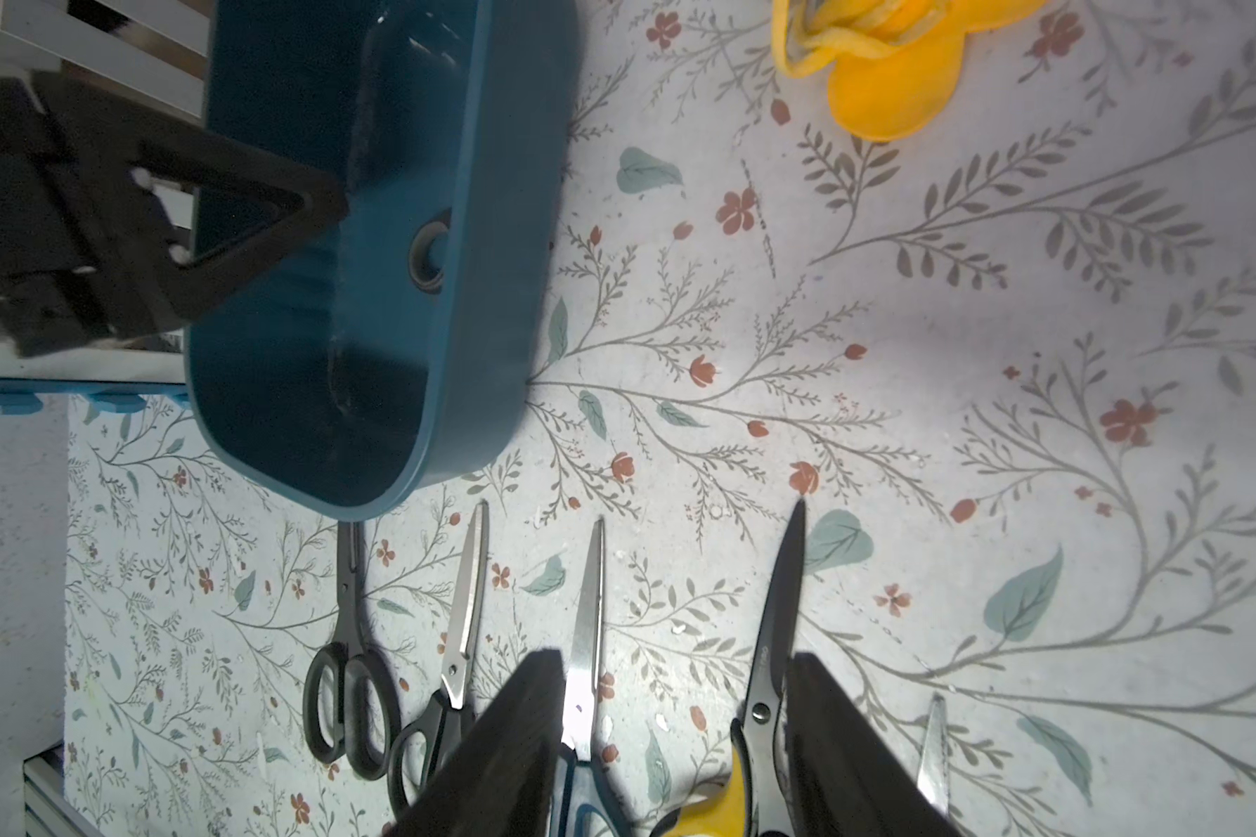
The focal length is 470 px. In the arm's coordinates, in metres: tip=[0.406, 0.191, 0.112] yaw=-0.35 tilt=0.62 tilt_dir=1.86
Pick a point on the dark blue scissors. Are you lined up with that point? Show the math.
Dark blue scissors: pixel (583, 795)
Where the gripper would land, going straight down: (770, 557)
Gap right in the picture ≈ -0.081 m
Gap up in the picture ≈ -0.106 m
Picture right, in the arm's axes = (cos(yaw), sin(yaw)) = (cos(-0.35), sin(-0.35)) = (0.939, -0.343)
Picture up, in the arm's axes = (-sin(yaw), cos(yaw)) = (0.343, 0.939)
Move = gap right · picture right + gap up · picture up = -0.081 · (0.939, -0.343) + (-0.106) · (0.343, 0.939) = (-0.112, -0.072) m
Target = tip + move = (0.406, 0.191) + (-0.112, -0.072) = (0.294, 0.119) m
Distance to move = √((-0.112)² + (-0.072)²) = 0.133 m
Lined up (within 0.02 m)? 0.133 ≥ 0.02, so no
